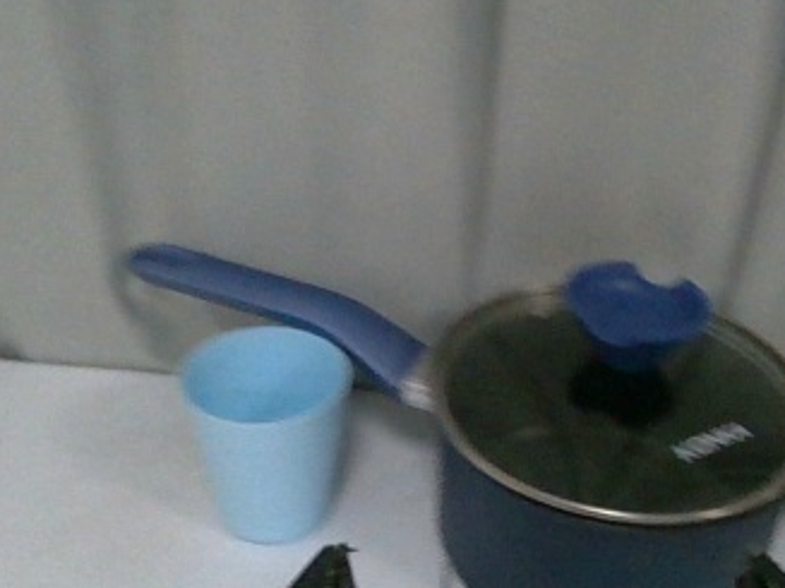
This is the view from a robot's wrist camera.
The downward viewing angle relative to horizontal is 31 deg.
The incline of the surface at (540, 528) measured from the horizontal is 84 deg.
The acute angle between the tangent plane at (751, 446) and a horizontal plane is 15 deg.
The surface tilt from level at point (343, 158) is 85 deg.
